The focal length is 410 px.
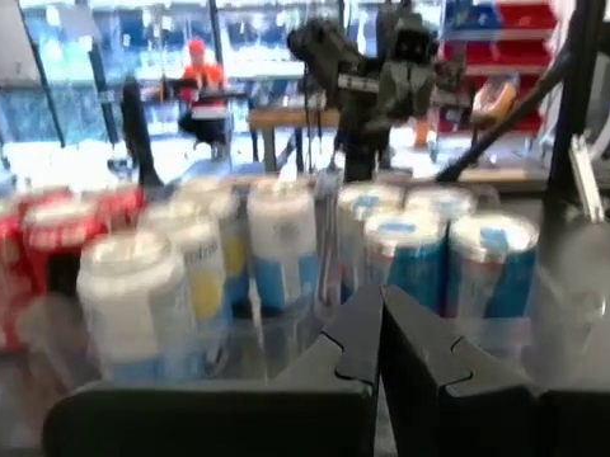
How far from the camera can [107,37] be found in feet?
12.573

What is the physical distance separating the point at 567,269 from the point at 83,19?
14.678 ft

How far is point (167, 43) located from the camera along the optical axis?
3810 mm

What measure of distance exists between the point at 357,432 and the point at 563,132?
76.8cm

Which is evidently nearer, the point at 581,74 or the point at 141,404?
the point at 141,404

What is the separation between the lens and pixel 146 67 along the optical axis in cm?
387.6

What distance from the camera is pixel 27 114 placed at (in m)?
4.027

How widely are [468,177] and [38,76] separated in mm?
4351

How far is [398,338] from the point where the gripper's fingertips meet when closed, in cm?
2.9

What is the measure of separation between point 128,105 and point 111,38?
0.940m

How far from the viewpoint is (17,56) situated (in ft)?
12.674

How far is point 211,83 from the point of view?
11.844 feet

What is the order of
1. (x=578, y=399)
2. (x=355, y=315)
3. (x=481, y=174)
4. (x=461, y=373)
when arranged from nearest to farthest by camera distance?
(x=578, y=399) → (x=461, y=373) → (x=355, y=315) → (x=481, y=174)

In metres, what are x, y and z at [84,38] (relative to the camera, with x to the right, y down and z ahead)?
(-1.961, -1.702, 3.862)

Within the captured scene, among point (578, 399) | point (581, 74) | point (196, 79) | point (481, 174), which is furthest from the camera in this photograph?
point (196, 79)

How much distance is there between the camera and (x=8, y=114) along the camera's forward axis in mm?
4003

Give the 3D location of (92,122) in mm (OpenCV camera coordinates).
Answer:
(-2010, -1009, 4098)

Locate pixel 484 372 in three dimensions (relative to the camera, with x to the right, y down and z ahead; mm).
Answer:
(27, 22, 59)

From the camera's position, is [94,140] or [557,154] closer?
[557,154]

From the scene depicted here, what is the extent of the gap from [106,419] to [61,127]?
473.8cm

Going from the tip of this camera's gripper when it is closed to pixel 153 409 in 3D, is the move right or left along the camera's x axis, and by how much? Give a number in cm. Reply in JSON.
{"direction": "left", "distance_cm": 3.3}

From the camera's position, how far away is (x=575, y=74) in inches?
24.34

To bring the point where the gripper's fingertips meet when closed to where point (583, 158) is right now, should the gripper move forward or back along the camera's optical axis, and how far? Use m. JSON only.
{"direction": "forward", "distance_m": 0.519}

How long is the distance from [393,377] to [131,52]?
14.403 feet

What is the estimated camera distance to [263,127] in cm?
213.3

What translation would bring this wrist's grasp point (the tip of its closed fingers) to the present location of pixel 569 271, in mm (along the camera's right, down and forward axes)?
(293, 30, 348)

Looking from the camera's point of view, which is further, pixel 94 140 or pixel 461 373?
pixel 94 140
